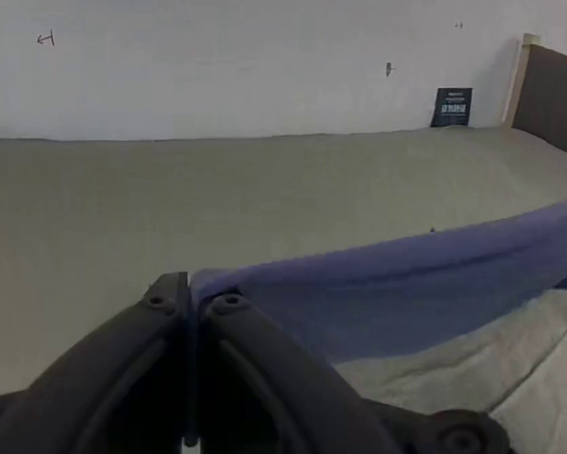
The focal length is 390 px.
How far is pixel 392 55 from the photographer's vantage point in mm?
1076

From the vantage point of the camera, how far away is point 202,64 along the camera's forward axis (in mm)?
910

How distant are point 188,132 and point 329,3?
1.732 ft

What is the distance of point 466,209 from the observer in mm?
810

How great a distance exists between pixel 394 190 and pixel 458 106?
2.169ft

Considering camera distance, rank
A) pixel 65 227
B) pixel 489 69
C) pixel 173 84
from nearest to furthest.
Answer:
1. pixel 65 227
2. pixel 173 84
3. pixel 489 69

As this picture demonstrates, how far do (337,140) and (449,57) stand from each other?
523 mm

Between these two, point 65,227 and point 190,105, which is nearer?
point 65,227

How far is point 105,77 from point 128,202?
390 millimetres

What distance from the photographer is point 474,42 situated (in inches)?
45.35

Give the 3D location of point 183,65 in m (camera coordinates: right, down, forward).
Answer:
(-0.248, -0.407, 0.895)

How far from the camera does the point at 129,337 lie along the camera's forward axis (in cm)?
8.2

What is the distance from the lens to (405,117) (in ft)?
4.019

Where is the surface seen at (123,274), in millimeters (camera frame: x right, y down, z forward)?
(-232, 80, 548)

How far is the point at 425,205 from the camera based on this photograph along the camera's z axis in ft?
2.659

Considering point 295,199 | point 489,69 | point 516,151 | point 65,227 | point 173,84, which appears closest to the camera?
point 65,227

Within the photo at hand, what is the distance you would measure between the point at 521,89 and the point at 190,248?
130.7 centimetres

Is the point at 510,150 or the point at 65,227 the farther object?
the point at 510,150

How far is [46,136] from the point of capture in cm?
89.0

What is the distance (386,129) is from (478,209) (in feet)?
1.683

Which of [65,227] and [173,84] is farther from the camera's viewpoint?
[173,84]

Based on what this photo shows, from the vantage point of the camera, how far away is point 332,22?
0.954 m

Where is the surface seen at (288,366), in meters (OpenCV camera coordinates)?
(0.002, 0.029, 0.079)
